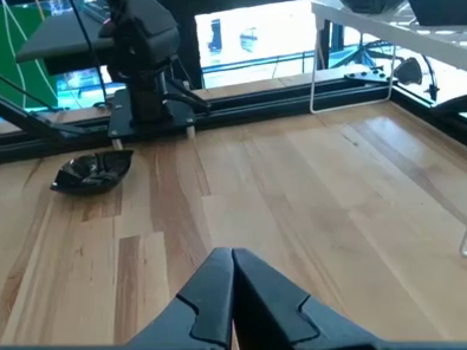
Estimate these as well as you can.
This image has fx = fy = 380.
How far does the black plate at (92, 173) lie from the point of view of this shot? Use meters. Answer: About 0.457 m.
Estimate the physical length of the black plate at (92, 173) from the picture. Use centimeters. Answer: 8.5 cm, roughly.
